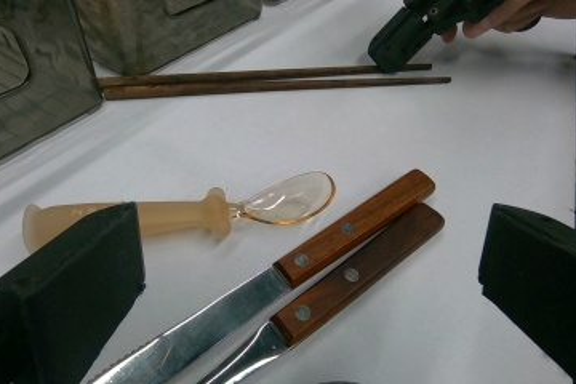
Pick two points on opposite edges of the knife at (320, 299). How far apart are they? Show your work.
Actual span ≈ 1.4 cm
Endpoints: (310, 286), (333, 315)
Span in the image = √((333 - 310)² + (315 - 286)²) = 37 px
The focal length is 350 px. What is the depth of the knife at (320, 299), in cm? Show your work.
Depth = focal length · actual span / span in the image = 350 · 1.4 / 37 = 13.2 cm
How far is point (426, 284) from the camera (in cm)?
15.6
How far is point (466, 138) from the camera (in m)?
0.232
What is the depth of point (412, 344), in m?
0.137
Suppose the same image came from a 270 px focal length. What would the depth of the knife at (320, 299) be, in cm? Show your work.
Depth = focal length · actual span / span in the image = 270 · 1.4 / 37 = 10.2 cm
